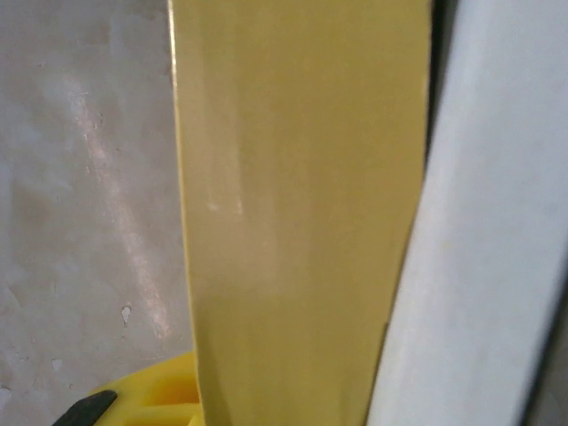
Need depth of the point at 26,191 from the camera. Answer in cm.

19.3 cm

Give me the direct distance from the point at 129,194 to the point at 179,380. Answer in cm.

14.1 cm

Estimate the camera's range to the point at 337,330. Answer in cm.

5.2 cm

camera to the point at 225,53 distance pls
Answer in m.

0.045 m

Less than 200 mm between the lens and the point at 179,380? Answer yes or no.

yes

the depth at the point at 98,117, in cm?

18.6 cm

